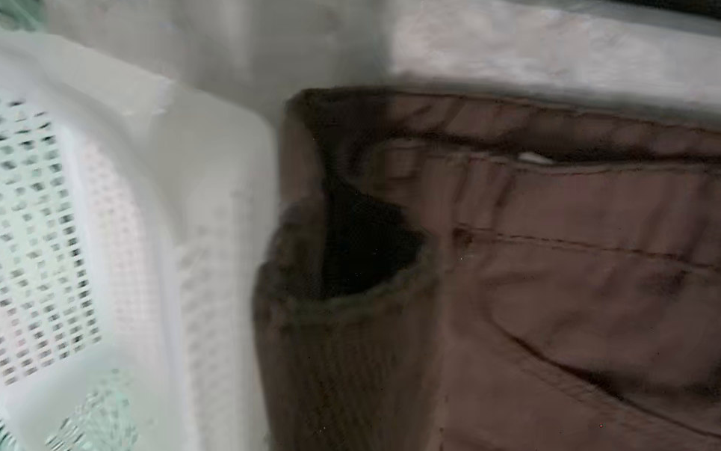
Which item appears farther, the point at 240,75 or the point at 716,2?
the point at 240,75

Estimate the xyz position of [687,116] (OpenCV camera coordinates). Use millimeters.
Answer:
(100, -32, 163)

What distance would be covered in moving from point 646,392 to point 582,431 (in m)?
0.030

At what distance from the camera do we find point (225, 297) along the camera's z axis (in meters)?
0.225

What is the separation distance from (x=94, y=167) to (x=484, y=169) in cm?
28.6

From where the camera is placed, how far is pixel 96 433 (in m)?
0.411

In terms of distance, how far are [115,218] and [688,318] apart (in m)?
0.350

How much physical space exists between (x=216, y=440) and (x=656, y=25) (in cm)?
24.4

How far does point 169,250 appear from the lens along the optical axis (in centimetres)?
16.2

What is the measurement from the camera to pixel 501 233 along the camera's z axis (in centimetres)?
20.0

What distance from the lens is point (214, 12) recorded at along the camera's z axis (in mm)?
241

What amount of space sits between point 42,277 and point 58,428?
0.408 feet

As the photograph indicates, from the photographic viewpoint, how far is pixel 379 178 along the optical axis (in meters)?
0.214

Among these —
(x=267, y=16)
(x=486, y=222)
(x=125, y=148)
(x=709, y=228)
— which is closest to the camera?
(x=125, y=148)

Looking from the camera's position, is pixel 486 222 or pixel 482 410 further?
pixel 482 410

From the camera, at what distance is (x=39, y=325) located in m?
0.403

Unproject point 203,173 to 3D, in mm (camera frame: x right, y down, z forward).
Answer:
(-61, -19, 189)

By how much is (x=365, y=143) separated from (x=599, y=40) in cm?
9.1

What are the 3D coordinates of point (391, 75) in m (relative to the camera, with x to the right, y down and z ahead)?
(0.012, -0.058, 0.208)

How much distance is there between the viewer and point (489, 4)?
0.178 metres

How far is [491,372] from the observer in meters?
0.224

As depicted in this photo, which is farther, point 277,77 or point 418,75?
point 277,77

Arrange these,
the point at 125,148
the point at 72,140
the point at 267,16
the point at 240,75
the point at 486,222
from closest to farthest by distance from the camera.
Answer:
1. the point at 125,148
2. the point at 486,222
3. the point at 267,16
4. the point at 240,75
5. the point at 72,140
